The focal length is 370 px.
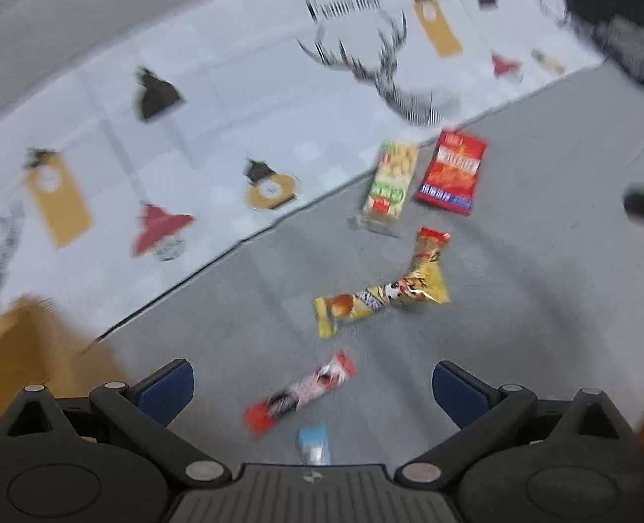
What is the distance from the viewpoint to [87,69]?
1.063ft

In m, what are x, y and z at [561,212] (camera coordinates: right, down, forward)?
(0.294, -0.062, 0.381)

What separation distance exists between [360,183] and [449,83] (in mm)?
261

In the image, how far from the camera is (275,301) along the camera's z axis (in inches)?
13.71

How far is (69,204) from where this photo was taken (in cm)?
36.2

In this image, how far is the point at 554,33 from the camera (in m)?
0.597

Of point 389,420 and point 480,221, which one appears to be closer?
point 389,420

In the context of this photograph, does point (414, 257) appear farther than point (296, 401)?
Yes

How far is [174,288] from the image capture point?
0.365 metres

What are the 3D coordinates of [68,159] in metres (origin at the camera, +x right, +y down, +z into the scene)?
(-0.299, -0.124, 0.350)

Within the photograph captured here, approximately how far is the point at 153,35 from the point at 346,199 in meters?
0.310

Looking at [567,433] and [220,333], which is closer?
[567,433]

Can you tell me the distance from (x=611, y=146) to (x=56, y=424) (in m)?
0.692

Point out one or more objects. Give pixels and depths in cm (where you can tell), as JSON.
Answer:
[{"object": "red-and-white bar", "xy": [300, 397], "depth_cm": 29.7}, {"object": "green-and-cream pack", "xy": [390, 181], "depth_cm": 38.7}, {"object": "red bag", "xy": [453, 172], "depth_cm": 41.2}, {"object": "cardboard box", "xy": [3, 364]}, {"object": "crumpled yellow packet", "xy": [380, 297], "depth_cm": 33.1}, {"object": "light-blue wrapper", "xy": [314, 446], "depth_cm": 27.4}]

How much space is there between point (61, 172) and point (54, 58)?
0.473 ft

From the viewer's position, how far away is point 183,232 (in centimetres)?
38.9

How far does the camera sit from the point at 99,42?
318mm

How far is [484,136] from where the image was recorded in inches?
17.89
